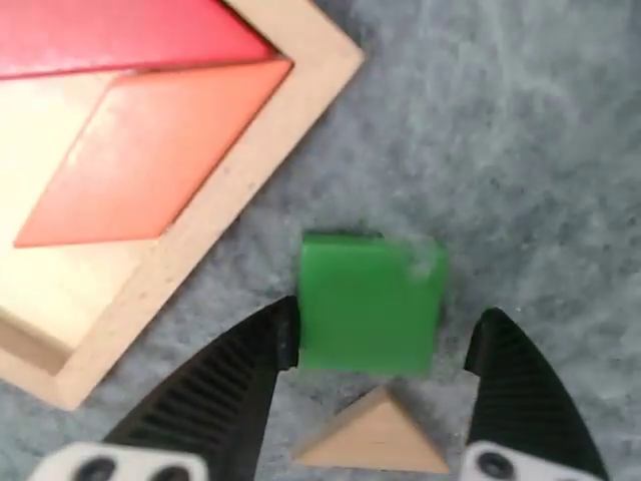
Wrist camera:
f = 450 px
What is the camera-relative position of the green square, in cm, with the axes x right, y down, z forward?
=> (1.0, 1.6, 11.4)
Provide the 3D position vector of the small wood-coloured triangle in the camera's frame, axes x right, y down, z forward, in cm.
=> (1.2, 5.7, 13.1)
